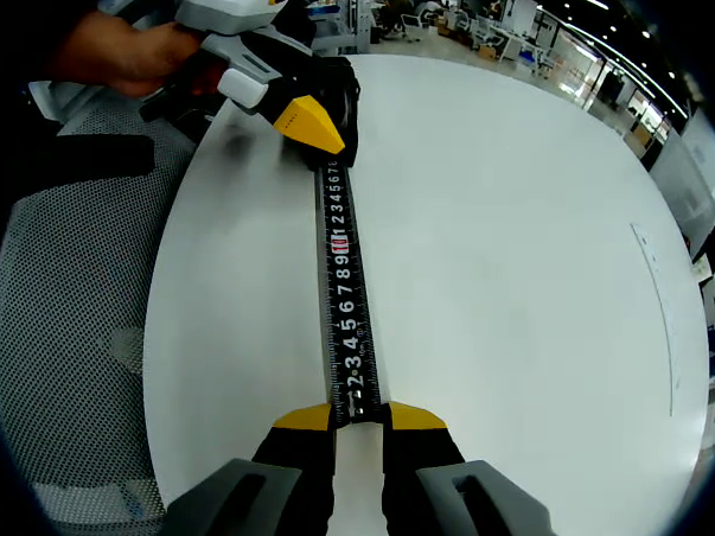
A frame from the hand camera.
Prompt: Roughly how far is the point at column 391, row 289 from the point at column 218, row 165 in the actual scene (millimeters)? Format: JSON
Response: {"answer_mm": 192}

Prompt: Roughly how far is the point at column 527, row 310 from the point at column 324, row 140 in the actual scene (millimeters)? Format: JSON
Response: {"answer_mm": 184}

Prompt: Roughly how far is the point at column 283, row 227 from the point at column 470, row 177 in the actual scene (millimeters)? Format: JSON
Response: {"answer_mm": 159}

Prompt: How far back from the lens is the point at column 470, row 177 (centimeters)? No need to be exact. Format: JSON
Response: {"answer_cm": 19}

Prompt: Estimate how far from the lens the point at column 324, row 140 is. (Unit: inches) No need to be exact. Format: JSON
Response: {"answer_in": 6}

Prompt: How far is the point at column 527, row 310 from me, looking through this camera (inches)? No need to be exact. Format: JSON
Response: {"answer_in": 6}

